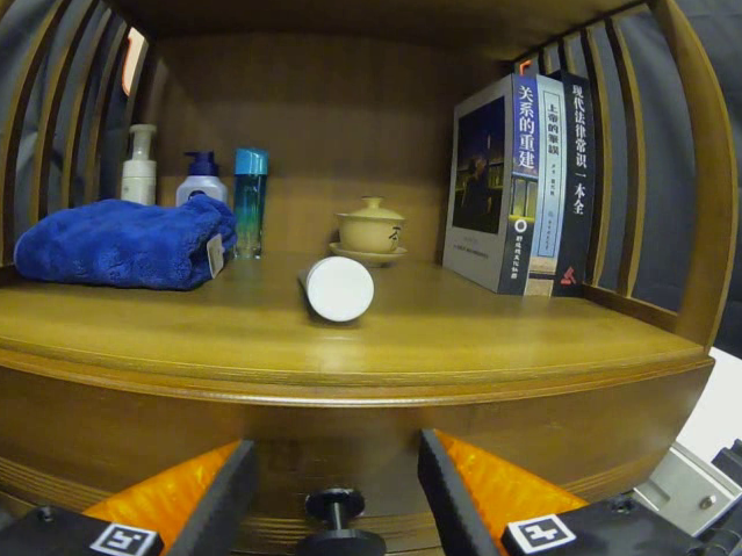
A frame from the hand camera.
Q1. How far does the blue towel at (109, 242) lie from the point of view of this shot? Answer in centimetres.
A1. 26.1 centimetres

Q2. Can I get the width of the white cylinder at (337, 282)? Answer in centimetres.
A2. 4.0 centimetres

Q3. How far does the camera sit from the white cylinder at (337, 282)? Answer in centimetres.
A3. 22.1 centimetres

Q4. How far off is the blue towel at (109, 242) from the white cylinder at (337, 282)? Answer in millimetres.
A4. 187 millimetres

